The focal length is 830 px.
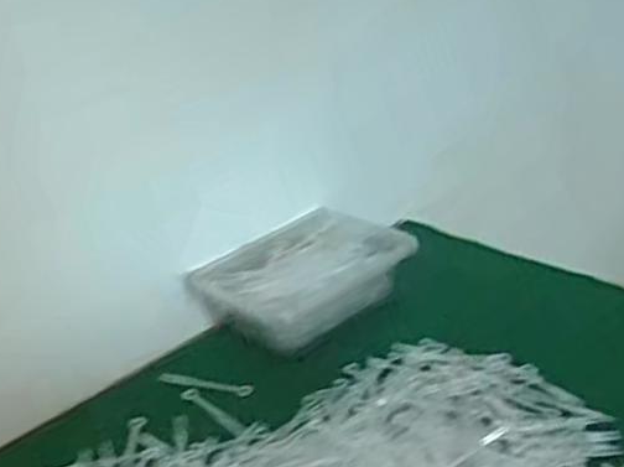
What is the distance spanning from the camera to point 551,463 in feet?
1.763

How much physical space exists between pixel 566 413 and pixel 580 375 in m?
0.250

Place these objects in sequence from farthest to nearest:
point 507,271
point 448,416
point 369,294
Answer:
point 507,271 → point 369,294 → point 448,416

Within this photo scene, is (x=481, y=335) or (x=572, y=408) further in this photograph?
(x=481, y=335)

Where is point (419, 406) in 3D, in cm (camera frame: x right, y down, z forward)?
(7.8, 12.7, 60.5)

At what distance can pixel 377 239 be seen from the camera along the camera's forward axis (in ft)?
2.575

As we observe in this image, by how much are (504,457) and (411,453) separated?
60mm

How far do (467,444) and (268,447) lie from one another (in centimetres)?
13.5

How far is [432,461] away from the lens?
0.535m

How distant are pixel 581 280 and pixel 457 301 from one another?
15.6 cm

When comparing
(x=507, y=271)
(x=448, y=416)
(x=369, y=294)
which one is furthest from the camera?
(x=507, y=271)

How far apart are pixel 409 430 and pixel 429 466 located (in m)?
0.042

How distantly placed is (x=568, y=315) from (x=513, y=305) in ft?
0.206

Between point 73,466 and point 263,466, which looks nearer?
point 263,466

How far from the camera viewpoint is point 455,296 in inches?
35.50

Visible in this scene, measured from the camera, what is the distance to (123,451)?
61.4 centimetres

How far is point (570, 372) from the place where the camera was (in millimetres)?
836

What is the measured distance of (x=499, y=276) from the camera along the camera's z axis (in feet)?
2.815

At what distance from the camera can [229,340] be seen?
0.751m

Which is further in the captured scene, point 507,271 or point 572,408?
point 507,271

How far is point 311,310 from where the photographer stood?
68.8 cm

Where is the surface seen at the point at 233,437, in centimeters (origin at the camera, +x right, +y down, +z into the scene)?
(-5.8, 15.2, 62.1)

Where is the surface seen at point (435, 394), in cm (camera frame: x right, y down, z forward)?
(9.3, 12.1, 62.3)
